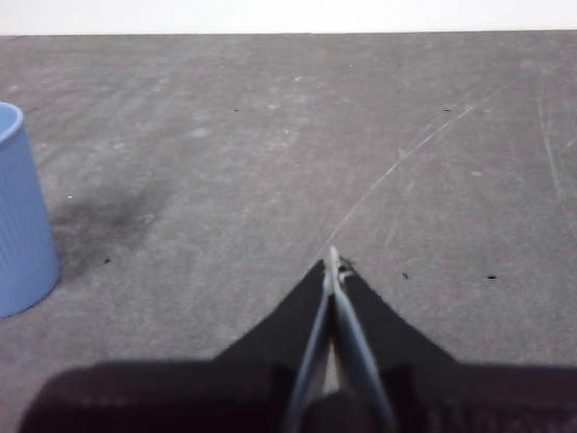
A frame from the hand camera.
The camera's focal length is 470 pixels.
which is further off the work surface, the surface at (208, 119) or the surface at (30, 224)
The surface at (30, 224)

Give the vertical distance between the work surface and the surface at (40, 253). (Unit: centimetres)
2.5 cm

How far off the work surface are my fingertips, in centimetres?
11.8 cm

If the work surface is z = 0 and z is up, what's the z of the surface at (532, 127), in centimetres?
0.0 cm

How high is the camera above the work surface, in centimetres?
21.4 cm

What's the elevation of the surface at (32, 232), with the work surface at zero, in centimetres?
3.8 cm

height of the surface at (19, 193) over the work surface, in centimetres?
6.5 cm

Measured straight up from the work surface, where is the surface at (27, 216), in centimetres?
4.8 cm

